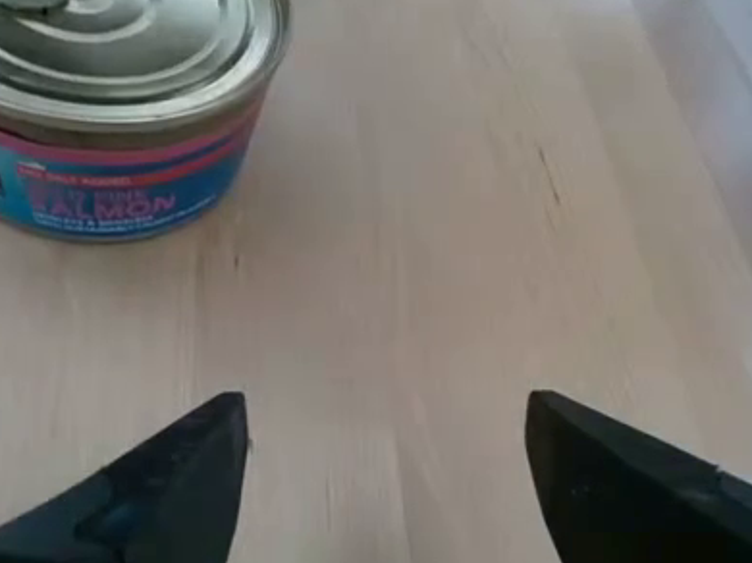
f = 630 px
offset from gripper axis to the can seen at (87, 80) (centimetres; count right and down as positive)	(-5.7, -5.7)
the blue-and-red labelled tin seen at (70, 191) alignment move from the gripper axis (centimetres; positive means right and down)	(-6.5, -3.5)
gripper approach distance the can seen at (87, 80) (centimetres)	3.5
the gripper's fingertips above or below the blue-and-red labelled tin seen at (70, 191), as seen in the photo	below
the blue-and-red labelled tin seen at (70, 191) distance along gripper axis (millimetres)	38
